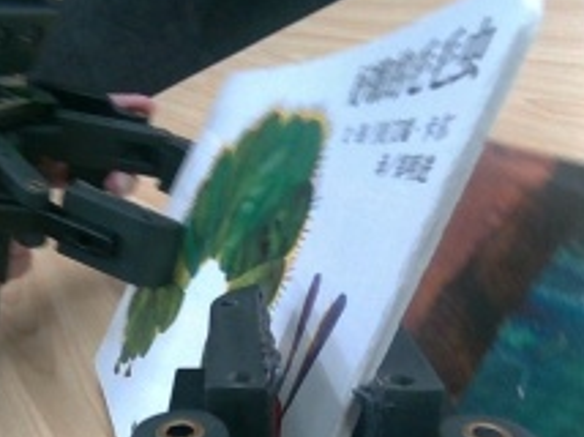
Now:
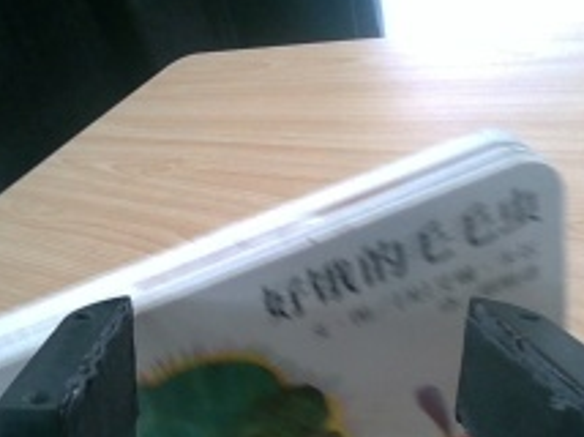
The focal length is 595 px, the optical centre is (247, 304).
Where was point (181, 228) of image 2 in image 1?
hidden
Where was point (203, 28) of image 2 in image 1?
out of view
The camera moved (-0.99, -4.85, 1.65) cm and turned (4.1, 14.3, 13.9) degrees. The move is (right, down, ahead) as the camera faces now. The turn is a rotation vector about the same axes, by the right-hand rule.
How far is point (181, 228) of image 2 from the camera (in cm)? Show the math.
In image 1: hidden, so can't triangulate
Estimated depth ≈ 37.1 cm
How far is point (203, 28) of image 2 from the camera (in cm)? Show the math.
In image 1: out of view, so can't triangulate
Estimated depth ≈ 142.4 cm
